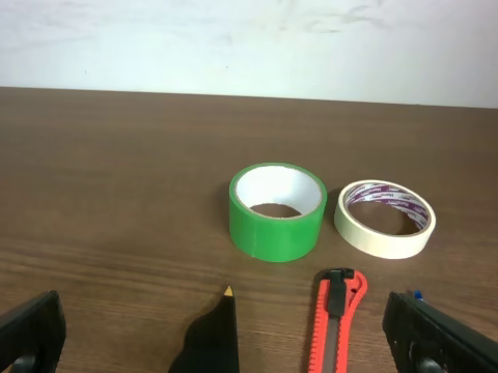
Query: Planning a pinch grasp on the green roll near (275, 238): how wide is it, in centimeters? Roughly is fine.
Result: 8 centimeters
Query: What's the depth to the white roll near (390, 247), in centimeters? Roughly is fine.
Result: 30 centimeters
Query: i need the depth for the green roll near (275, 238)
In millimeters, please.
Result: 290 millimeters
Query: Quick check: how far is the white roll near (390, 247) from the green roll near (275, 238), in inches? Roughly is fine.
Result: 4 inches
